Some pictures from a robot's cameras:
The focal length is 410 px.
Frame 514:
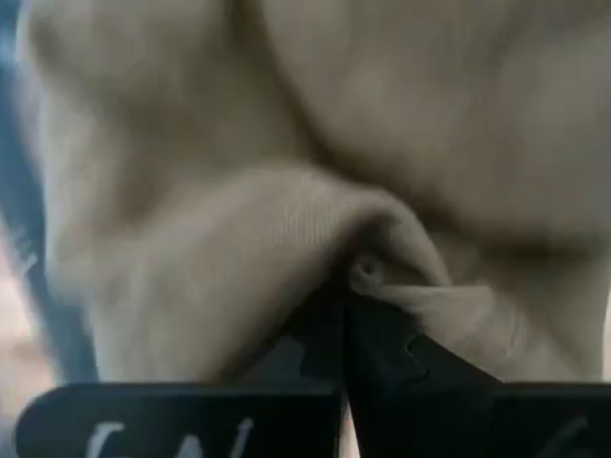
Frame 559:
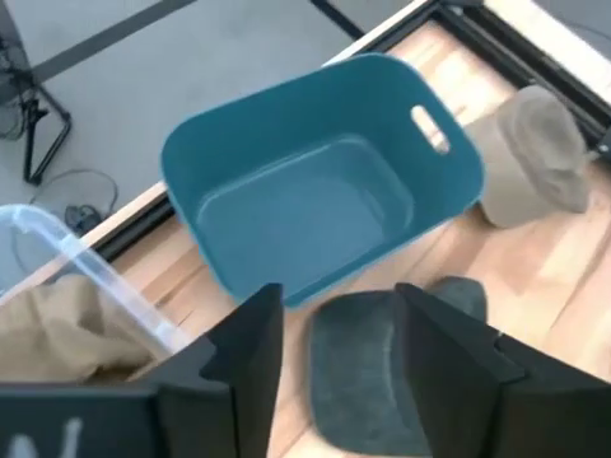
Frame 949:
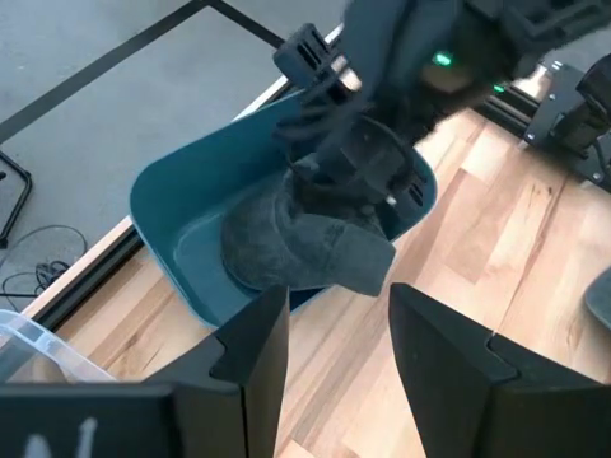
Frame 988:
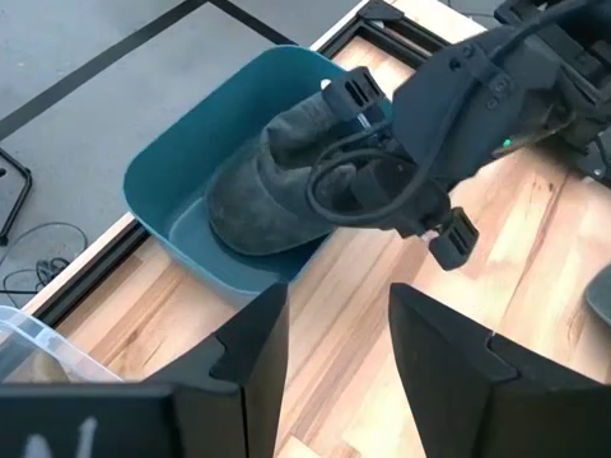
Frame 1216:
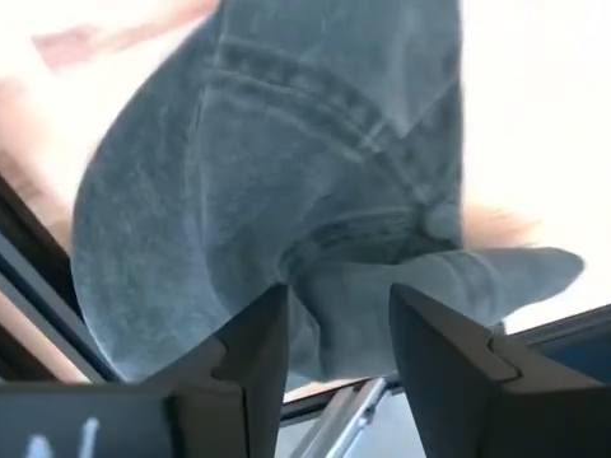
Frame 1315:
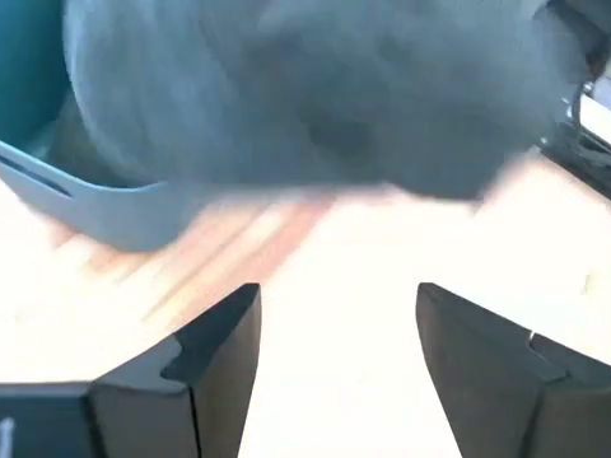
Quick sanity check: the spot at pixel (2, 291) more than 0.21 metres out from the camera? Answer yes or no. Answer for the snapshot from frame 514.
Yes.

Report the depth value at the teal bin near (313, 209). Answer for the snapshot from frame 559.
Around 0.470 metres.

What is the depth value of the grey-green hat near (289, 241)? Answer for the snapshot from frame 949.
It's 0.368 metres away.

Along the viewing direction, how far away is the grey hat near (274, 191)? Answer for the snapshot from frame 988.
Depth: 0.381 metres.

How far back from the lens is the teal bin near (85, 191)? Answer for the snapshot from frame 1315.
Depth: 0.240 metres.

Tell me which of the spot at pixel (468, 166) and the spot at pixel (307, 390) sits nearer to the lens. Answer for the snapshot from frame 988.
The spot at pixel (468, 166), it seems.

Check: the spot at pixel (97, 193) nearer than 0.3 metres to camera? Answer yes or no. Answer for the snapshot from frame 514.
Yes.

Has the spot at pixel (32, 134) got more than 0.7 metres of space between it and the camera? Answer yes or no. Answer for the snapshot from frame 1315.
No.

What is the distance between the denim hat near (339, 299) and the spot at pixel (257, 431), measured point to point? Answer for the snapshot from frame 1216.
Roughly 0.078 metres in a straight line.

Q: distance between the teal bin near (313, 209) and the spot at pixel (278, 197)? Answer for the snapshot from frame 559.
I'd say 0.042 metres.

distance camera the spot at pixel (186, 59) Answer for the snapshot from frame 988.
Its depth is about 1.656 metres.

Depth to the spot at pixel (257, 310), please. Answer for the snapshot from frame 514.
It's 0.100 metres away.

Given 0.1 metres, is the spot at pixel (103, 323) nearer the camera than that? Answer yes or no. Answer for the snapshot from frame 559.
No.

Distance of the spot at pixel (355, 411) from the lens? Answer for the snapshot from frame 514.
The depth is 0.085 metres.

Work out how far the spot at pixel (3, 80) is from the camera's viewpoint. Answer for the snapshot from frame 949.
About 1.490 metres.

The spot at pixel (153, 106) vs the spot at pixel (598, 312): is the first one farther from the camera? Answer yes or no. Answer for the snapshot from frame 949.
Yes.

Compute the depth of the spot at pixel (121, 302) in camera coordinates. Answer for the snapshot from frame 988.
The spot at pixel (121, 302) sits about 0.429 metres away.

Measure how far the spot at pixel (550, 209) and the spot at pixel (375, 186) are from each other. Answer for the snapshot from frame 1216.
Approximately 0.083 metres.

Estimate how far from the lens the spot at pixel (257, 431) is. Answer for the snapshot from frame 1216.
Close to 0.068 metres.

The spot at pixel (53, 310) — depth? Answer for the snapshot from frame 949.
Roughly 0.404 metres from the viewpoint.

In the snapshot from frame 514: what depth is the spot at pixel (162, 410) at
I'd estimate 0.035 metres.

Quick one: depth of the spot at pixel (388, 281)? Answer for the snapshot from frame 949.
About 0.491 metres.

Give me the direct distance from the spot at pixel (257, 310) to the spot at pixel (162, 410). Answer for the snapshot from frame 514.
They're about 0.065 metres apart.

